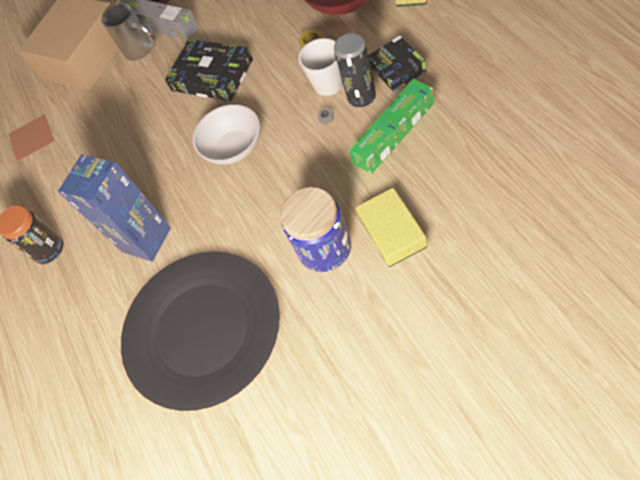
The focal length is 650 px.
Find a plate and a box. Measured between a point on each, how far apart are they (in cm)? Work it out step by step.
Plate: at (200, 331), depth ~ 102.1 cm
Box: at (392, 126), depth ~ 108.0 cm
Gap across the image ~ 45.1 cm
Depth gap = 108.0 - 102.1 = 5.9 cm
Total distance = sqrt(gap across the image**2 + depth gap**2) = sqrt(45.1**2 + 5.9**2) = 45.5 cm
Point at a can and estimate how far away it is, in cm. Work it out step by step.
Position in the image: (355, 70)
Opposite edges: (340, 74), (369, 67)
Apparent span = sqrt((369 - 340)**2 + (74 - 67)**2) = 30 px
Physical span ~ 5.0 cm
Distance from the camera = focal length * physical span / apparent span = 650 * 5.0 / 30 = 108.3 cm
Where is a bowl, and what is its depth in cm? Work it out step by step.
Position in the image: (227, 134)
Opposite edges: (193, 134), (258, 134)
Apparent span = 258 - 193 = 65 px
Physical span ~ 11.7 cm
Distance from the camera = focal length * physical span / apparent span = 650 * 11.7 / 65 = 117.0 cm
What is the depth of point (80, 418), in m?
1.000
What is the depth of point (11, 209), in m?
1.083
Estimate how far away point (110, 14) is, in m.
1.314
